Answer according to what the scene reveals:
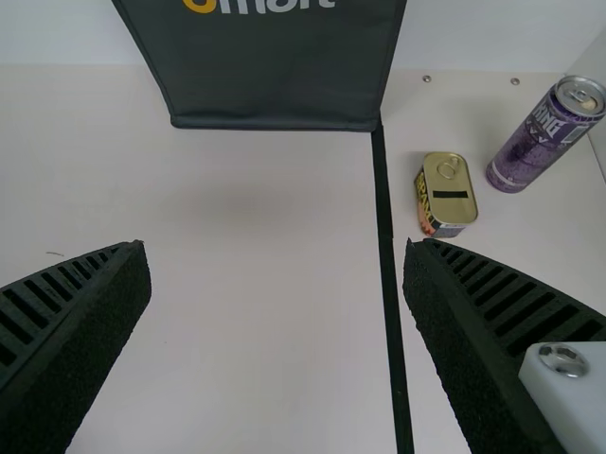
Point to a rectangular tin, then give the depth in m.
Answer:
(447, 195), 0.445 m

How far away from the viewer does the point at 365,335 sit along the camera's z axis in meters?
0.42

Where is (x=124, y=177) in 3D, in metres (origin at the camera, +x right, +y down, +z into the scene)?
(-0.243, -0.067, 0.502)

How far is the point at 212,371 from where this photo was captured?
1.317 ft

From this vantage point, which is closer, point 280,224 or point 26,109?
point 280,224

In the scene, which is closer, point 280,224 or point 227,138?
point 280,224

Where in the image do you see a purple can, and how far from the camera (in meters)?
(541,142), 0.408 meters

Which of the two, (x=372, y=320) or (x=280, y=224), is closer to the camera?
(x=372, y=320)

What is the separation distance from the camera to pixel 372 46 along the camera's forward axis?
41.8cm

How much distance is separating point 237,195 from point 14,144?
13.13 inches

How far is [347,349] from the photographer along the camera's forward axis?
1.356 ft

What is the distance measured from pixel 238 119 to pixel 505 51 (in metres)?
0.42

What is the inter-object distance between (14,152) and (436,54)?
63.4 centimetres

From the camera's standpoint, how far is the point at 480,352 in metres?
0.07

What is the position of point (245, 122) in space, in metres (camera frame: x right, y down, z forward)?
(-0.082, -0.148, 0.528)

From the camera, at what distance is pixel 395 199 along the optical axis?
0.49m

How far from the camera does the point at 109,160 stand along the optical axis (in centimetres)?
51.4

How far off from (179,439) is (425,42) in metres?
0.61

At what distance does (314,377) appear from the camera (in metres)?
0.40
